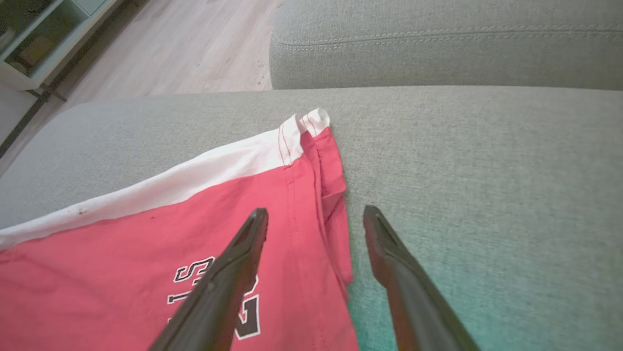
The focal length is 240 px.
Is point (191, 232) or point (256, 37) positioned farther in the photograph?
point (256, 37)

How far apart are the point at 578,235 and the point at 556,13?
230 millimetres

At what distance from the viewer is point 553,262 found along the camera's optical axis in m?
0.100

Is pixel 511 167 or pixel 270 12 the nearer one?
pixel 511 167

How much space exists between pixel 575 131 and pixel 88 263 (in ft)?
1.044

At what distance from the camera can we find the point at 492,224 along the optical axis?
11.4 centimetres

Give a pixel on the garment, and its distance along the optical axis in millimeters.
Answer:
(171, 205), 170 millimeters

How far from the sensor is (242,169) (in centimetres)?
16.9

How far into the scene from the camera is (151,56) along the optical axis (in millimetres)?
1265

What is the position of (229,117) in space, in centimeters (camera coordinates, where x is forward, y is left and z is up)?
(23.1, 8.0, 7.5)

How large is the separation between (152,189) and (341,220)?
5.44 inches

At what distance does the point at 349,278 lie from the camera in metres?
0.120

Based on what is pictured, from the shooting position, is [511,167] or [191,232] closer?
[511,167]

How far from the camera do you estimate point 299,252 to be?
0.124 metres

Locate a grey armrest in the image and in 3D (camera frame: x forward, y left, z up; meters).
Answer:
(438, 38), at (0.246, -0.133, 0.164)

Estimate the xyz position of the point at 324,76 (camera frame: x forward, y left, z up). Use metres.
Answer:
(0.317, -0.017, 0.157)

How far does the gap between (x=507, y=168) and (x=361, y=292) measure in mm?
103

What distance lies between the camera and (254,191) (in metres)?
0.160

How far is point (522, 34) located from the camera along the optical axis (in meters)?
0.213
